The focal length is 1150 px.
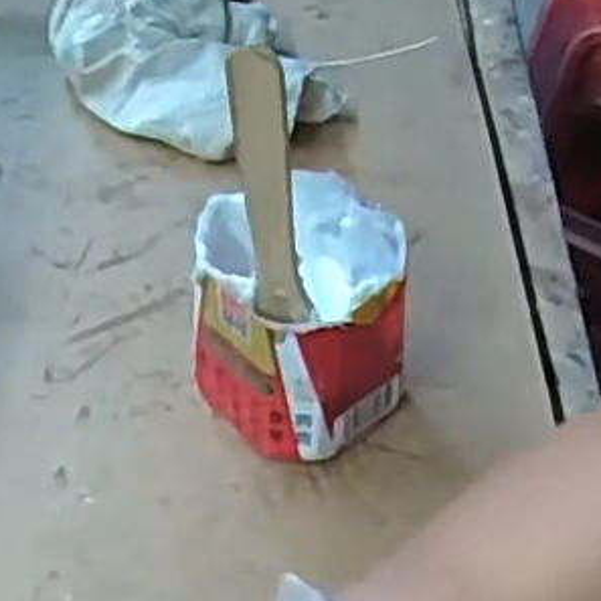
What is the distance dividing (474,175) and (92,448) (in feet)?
0.76

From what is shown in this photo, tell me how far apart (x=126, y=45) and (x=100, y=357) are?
0.17 meters

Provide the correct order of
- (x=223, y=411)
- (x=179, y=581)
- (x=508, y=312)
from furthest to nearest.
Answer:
1. (x=508, y=312)
2. (x=223, y=411)
3. (x=179, y=581)

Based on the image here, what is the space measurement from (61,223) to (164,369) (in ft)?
0.32

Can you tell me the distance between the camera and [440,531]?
1.096ft

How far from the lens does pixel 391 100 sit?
572mm

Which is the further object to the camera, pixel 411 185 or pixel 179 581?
pixel 411 185

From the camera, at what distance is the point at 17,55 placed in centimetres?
59.4

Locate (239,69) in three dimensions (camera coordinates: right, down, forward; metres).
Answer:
(-0.017, -0.065, 0.317)

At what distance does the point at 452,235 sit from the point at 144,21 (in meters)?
0.18

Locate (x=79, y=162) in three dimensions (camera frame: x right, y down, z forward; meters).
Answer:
(-0.105, -0.065, 0.539)

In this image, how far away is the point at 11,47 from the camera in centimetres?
60.2

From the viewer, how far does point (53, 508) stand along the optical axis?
0.40 meters

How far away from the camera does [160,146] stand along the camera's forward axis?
539 mm

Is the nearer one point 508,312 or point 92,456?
point 92,456

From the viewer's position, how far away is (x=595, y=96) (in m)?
1.15

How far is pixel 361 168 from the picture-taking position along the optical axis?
541 millimetres

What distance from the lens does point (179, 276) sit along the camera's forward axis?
48.4 centimetres

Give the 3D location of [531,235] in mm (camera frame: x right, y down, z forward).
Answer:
(103, -30, 522)

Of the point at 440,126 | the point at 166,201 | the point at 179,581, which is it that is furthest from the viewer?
the point at 440,126

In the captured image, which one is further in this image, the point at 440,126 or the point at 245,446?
the point at 440,126

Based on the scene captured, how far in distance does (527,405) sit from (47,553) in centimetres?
17.9

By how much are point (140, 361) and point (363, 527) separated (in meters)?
0.11
